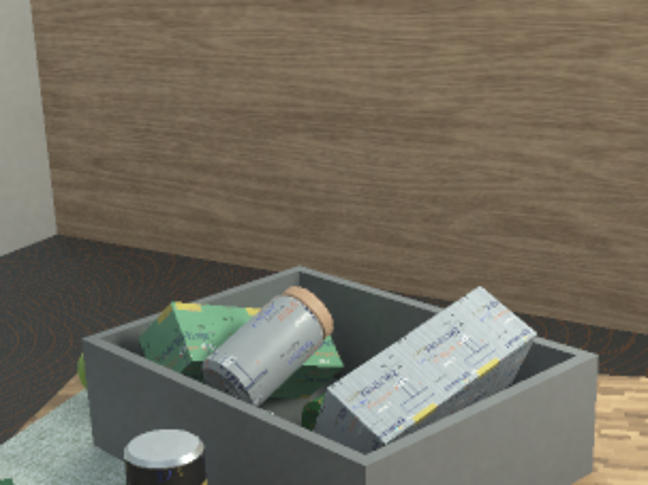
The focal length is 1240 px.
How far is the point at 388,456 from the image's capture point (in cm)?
97.2

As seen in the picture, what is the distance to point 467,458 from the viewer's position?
1045 mm

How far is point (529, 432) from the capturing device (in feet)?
3.611

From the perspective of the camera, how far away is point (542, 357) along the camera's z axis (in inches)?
46.58

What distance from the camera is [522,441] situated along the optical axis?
3.598ft

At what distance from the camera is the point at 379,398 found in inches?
41.09

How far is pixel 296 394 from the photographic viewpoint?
1339mm

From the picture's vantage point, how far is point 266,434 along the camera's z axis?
104.2 cm

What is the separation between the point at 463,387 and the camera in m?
1.070
